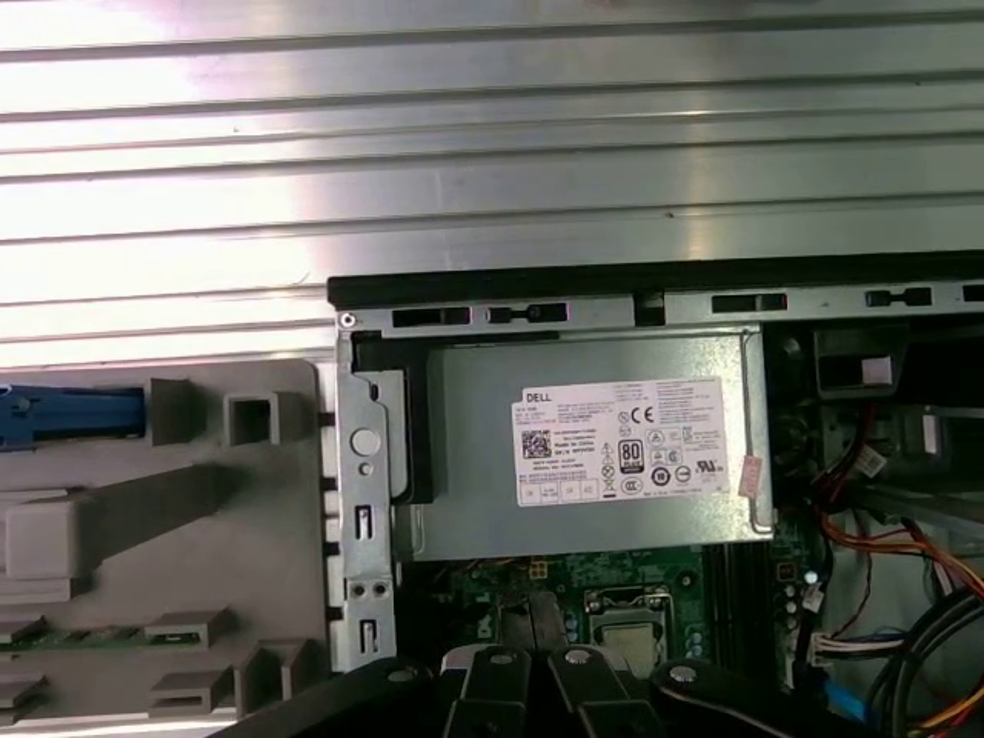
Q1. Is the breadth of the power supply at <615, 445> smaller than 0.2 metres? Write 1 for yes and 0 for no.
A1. 1

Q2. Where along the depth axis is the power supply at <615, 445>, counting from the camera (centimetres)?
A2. 21.9 centimetres.

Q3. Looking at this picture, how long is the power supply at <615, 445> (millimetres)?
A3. I'd put the power supply at <615, 445> at 120 millimetres.

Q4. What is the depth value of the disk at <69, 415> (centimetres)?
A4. Roughly 27.4 centimetres.

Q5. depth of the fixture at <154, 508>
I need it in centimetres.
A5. Approximately 29.7 centimetres.

